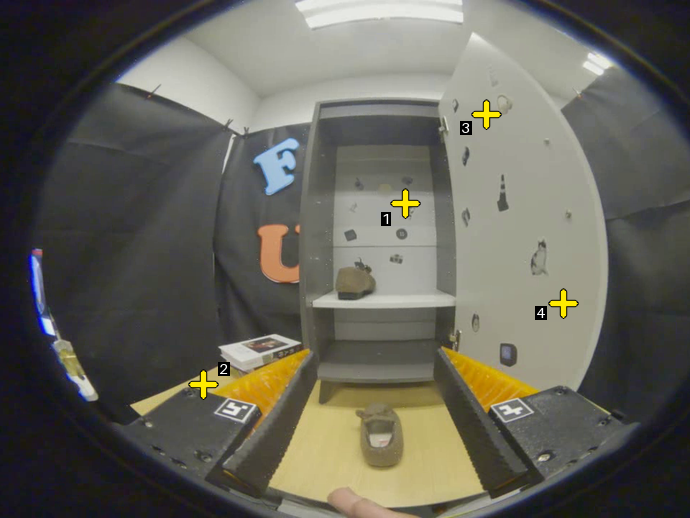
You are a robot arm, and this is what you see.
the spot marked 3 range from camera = 10.0 inches
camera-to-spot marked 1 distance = 30.3 inches
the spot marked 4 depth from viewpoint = 5.9 inches
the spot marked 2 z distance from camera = 21.6 inches
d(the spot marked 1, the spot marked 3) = 20.5 inches
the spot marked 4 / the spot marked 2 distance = 36.4 inches
